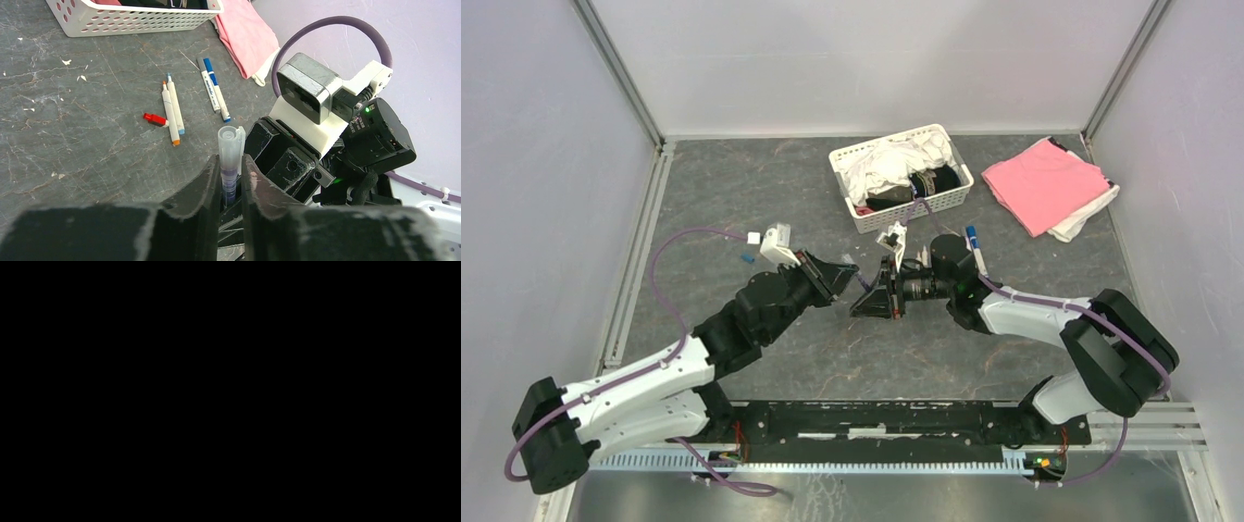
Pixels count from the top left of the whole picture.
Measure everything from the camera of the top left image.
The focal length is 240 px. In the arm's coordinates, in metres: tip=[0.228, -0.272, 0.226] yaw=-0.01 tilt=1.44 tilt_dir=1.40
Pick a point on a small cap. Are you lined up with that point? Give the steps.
Small cap: pixel (154, 119)
Spot straight below the gripper: (92, 203)
Offset right in the picture ≈ 0.051 m
Offset up in the picture ≈ 0.130 m
Picture right, in the arm's axes = (cos(yaw), sin(yaw)) = (cos(-0.01), sin(-0.01)) = (1.000, -0.010)
Picture up, in the arm's axes = (-sin(yaw), cos(yaw)) = (0.010, 1.000)
Move = offset right · picture right + offset up · picture up = 0.051 · (1.000, -0.010) + 0.130 · (0.010, 1.000) = (0.052, 0.129) m
New position = tip + move = (0.228, -0.272) + (0.052, 0.129) = (0.280, -0.143) m
Distance to move = √(0.052² + 0.129²) = 0.139 m
Lined up (within 0.02 m)? 0.139 ≥ 0.02, so no
